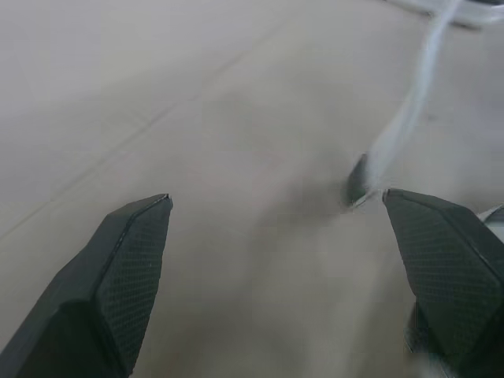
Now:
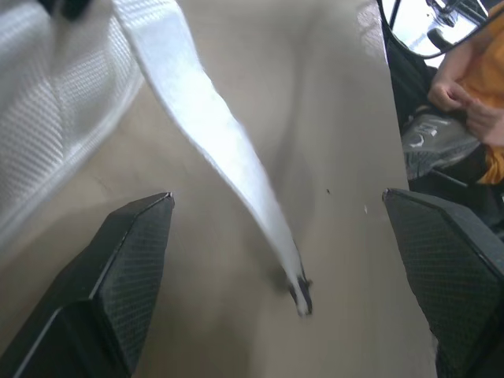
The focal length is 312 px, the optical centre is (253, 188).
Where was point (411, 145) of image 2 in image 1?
out of view
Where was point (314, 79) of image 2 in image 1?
out of view
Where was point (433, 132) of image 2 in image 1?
out of view
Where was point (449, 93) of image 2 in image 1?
out of view
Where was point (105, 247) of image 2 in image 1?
on the gripper
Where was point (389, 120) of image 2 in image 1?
out of view
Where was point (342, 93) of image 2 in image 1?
out of view
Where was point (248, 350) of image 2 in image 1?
out of view
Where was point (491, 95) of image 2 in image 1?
out of view
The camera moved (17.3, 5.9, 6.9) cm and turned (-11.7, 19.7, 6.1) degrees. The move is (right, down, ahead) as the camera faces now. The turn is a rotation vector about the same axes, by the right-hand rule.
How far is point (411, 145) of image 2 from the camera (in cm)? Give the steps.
Same point in image 1: out of view, so can't triangulate
Depth by eye ≈ 69.2 cm
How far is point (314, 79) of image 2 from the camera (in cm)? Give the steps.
Same point in image 1: out of view, so can't triangulate
Depth by eye ≈ 18.2 cm
